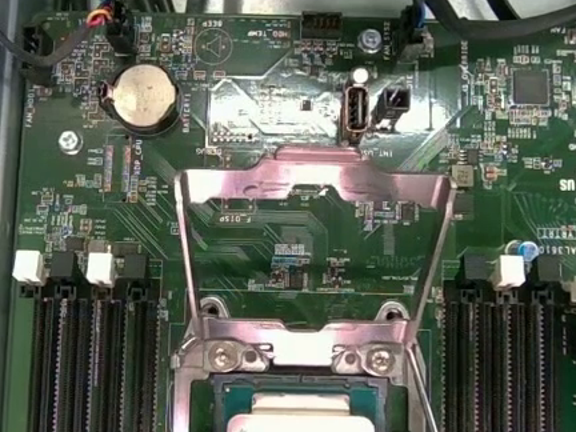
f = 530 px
the chip at (531,87) how wide
(A) 22 mm
(B) 12 mm
(B)
The green circuit board at (502,110) to the chip at (531,87), how far? Roughly is fine.
12 mm
